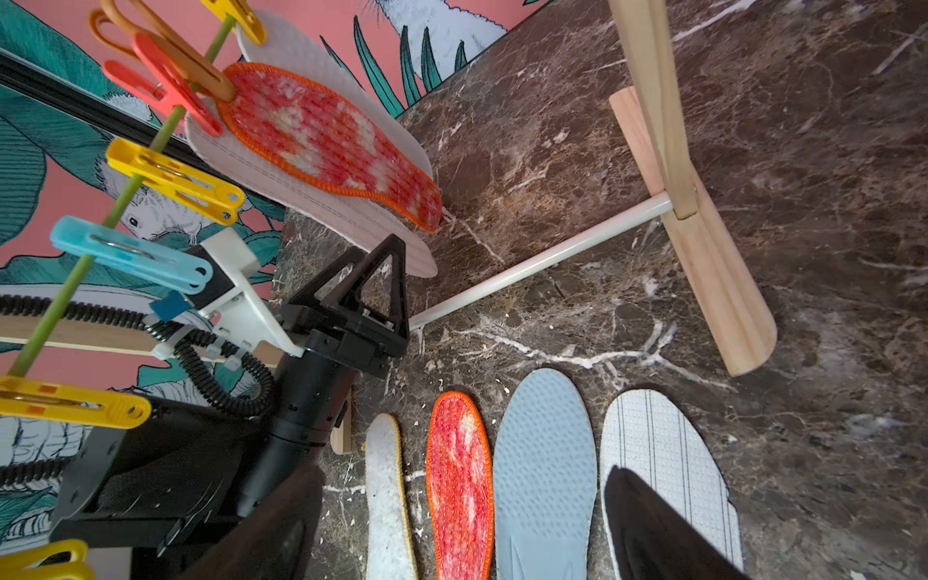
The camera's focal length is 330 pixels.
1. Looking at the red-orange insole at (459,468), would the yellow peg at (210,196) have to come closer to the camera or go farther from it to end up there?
farther
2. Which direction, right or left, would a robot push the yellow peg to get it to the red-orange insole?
right
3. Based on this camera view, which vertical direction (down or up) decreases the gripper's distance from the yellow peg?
up
